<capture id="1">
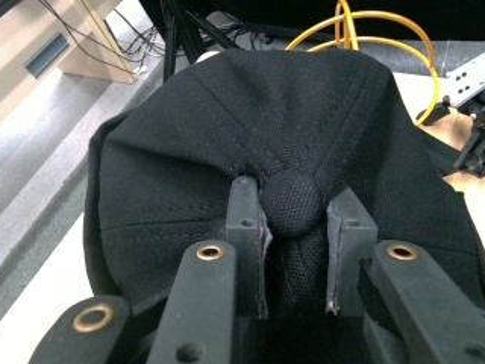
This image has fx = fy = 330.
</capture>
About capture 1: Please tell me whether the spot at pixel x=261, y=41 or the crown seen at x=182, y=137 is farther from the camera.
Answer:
the spot at pixel x=261, y=41
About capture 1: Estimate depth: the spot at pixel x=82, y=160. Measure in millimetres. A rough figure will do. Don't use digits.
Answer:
one thousand five hundred ten millimetres
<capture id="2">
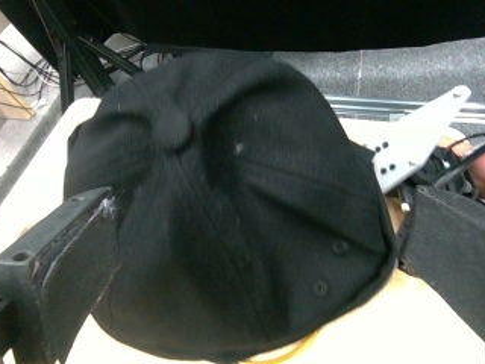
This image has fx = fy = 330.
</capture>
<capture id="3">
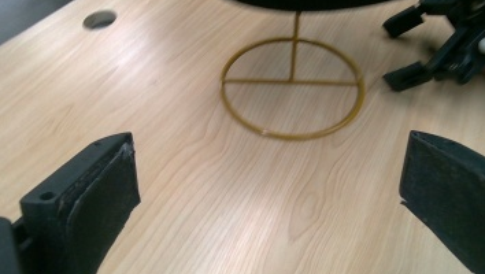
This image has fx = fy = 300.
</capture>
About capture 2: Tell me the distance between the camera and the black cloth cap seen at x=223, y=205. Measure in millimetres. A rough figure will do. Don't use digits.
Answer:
one hundred thirty-one millimetres
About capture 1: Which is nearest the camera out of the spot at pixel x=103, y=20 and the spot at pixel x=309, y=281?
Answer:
the spot at pixel x=309, y=281
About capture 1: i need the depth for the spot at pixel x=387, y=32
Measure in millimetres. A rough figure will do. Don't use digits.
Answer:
one thousand three hundred thirty-four millimetres
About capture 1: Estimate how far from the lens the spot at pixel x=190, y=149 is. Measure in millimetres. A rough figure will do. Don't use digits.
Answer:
one hundred twenty-five millimetres
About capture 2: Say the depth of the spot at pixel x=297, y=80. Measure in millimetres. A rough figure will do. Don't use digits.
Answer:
one hundred fifty-eight millimetres
